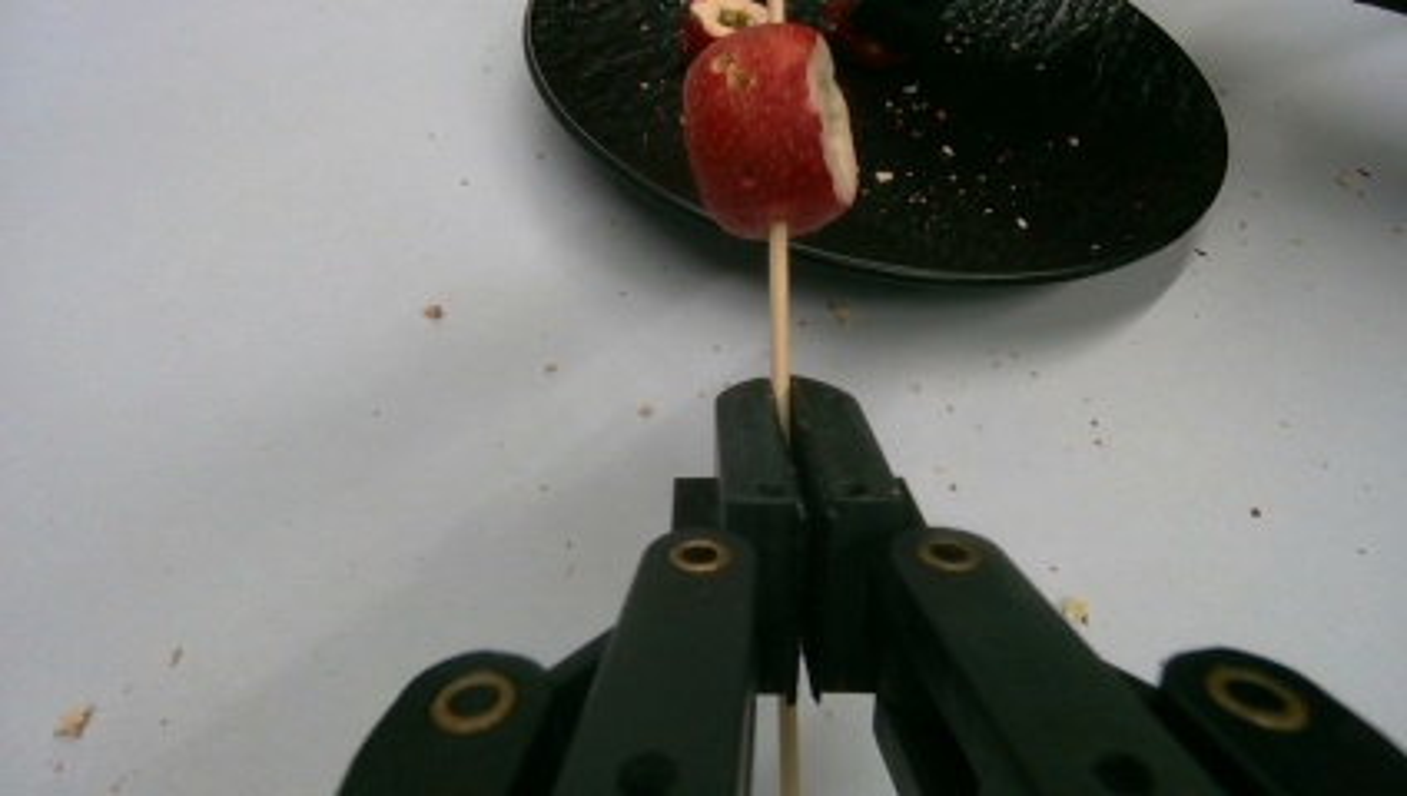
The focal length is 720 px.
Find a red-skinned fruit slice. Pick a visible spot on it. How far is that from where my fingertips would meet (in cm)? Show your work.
Where the fingertips would meet: at (765, 446), depth ≈ 11.4 cm
Red-skinned fruit slice: at (768, 134), depth ≈ 8.5 cm
Ahead = object depth − fingertip depth = 8.5 − 11.4 = -2.9 cm
Right of the fingertips ≈ -0.2 cm
Down from the fingertips ≈ -3.9 cm
Straight-line distance = √(ahead² + right² + down²) = √((-2.9)² + (-0.2)² + (-3.9)²) = 4.9 cm
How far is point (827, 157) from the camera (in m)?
0.087
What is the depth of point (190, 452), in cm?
14.2
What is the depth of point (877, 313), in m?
0.181
